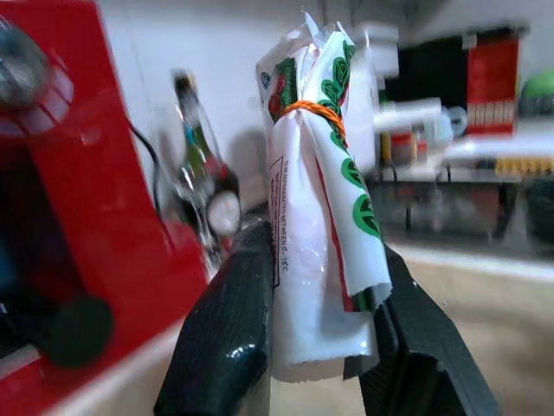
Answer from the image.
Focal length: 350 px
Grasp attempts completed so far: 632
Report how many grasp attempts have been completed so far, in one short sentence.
So far, 632 grasp attempts have been completed.

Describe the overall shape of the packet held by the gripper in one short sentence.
It is rolled into a long, upright, roughly cylindrical shape.

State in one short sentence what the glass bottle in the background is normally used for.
It is normally used for holding liquid.

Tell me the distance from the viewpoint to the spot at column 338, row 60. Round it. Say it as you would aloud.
twelve centimetres

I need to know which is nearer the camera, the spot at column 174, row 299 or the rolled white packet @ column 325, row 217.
the rolled white packet @ column 325, row 217

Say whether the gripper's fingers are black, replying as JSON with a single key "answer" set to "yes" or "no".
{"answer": "yes"}

